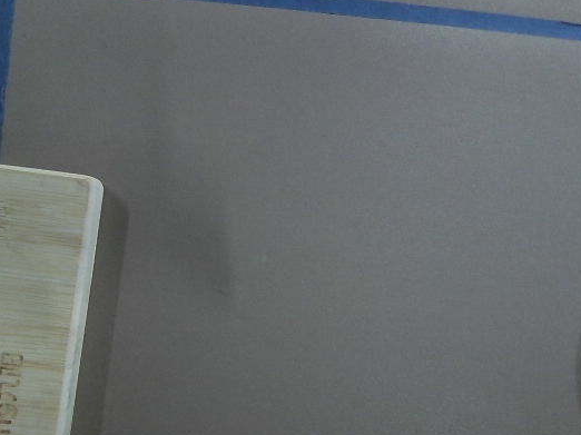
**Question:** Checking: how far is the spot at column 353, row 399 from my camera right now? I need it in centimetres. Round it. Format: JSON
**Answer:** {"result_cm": 27}

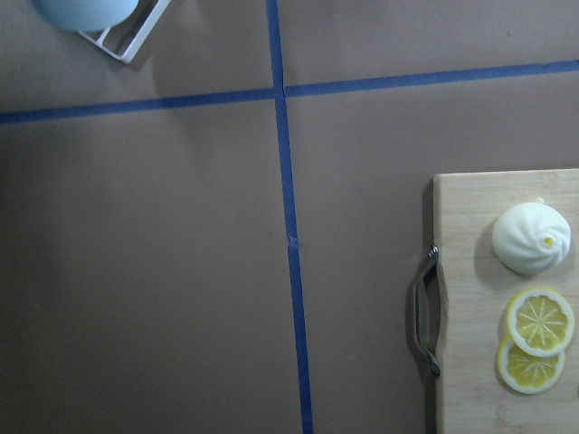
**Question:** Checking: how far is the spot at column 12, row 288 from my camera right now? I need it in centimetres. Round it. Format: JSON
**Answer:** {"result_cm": 39}

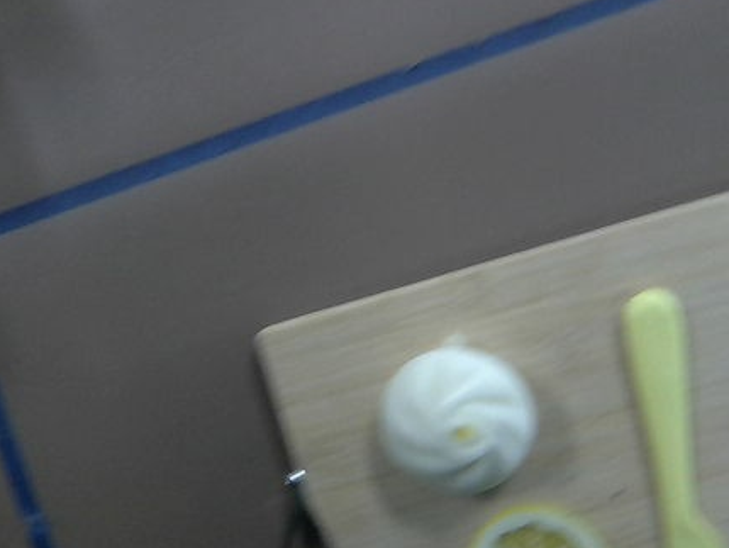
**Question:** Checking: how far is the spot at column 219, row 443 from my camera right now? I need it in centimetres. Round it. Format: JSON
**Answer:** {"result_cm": 35}

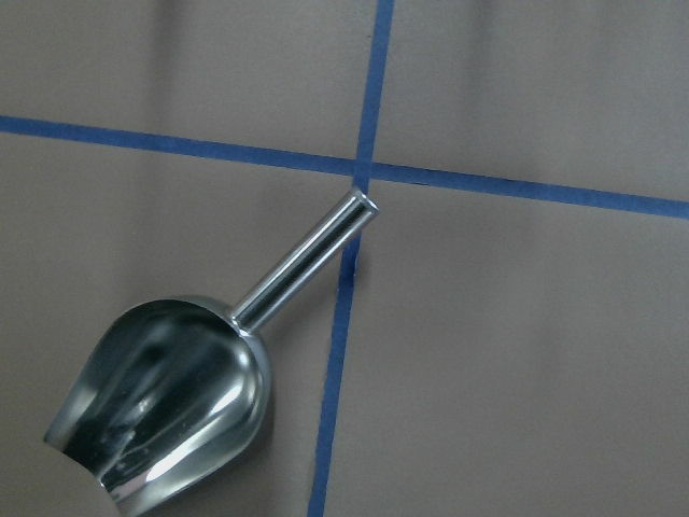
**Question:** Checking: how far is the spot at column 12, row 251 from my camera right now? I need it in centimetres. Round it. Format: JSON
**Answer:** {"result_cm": 31}

